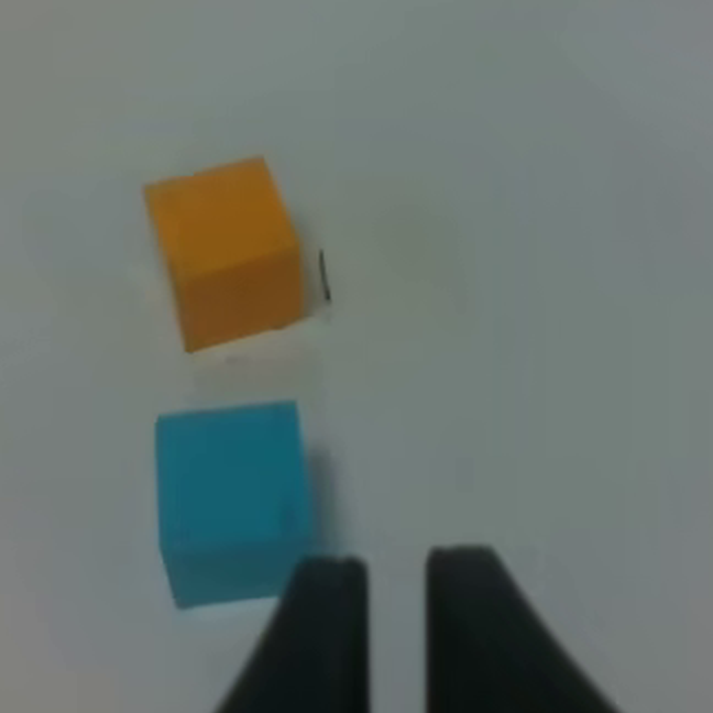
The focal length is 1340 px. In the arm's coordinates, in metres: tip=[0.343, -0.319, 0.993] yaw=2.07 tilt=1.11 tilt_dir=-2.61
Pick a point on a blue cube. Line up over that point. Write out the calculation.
Blue cube: at (229, 500)
Where the gripper would land: below the picture
Error right in the picture ≈ -0.036 m
Error up in the picture ≈ 0.132 m
Picture right, in the arm's axes = (cos(yaw), sin(yaw)) = (cos(2.07), sin(2.07)) = (-0.479, 0.878)
Picture up, in the arm's axes = (-sin(yaw), cos(yaw)) = (-0.878, -0.479)
Move = error right × picture right + error up × picture up = -0.036 × (-0.479, 0.878) + 0.132 × (-0.878, -0.479) = (-0.099, -0.095) m
New position = tip + move = (0.343, -0.319) + (-0.099, -0.095) = (0.244, -0.414) m
Length of the move = √((-0.099)² + (-0.095)²) = 0.137 m
Lined up before the move (within 0.02 m)? 0.137 ≥ 0.02, so no
